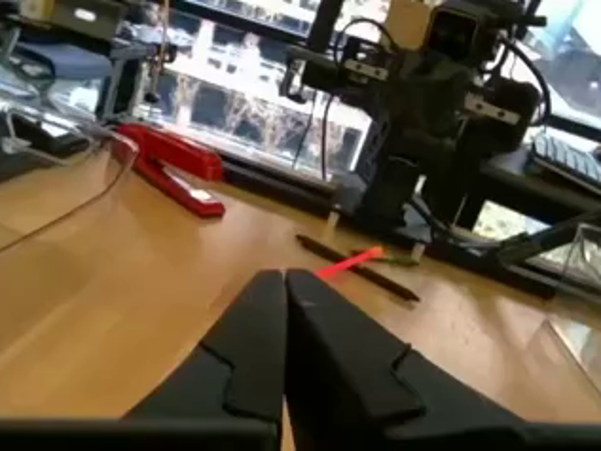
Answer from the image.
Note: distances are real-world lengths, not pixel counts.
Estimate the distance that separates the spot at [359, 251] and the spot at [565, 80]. around 264.5 centimeters
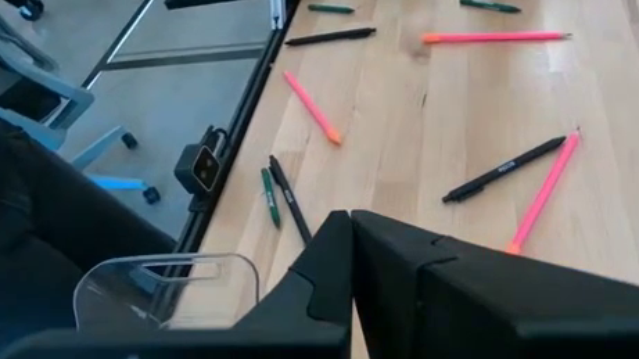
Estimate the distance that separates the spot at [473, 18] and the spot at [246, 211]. around 41.7 centimeters
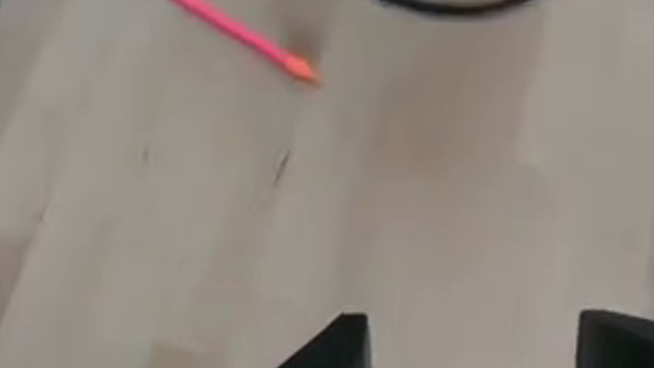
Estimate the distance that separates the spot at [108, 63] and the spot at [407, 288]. around 25.8 centimeters
